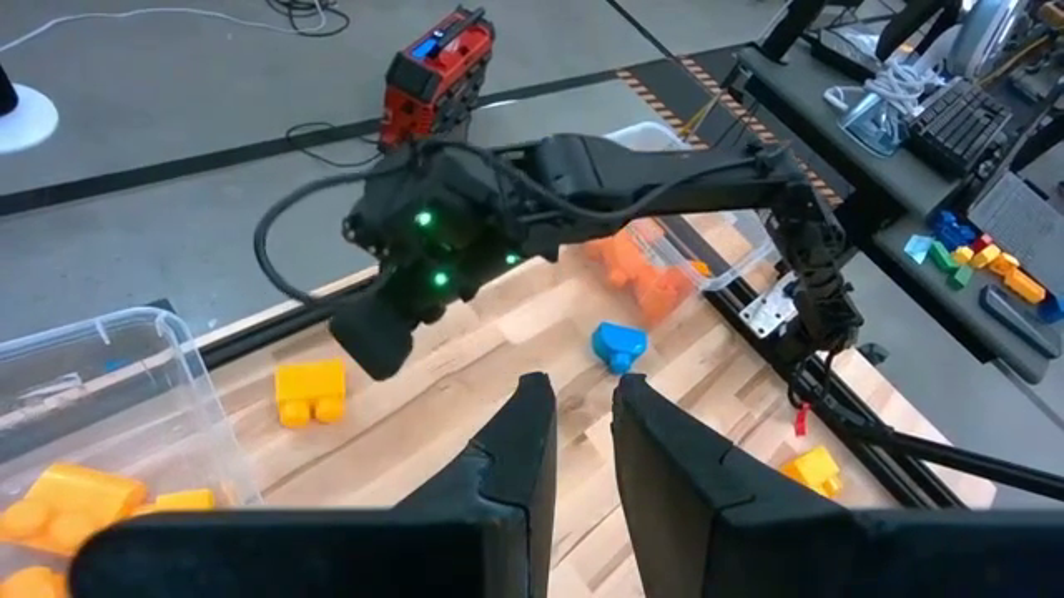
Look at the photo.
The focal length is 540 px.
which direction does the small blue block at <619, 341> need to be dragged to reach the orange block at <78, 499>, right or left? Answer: Left
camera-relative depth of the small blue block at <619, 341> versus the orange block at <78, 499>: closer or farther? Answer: Farther
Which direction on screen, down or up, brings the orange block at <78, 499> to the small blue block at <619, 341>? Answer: Up
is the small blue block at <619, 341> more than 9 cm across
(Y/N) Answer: N
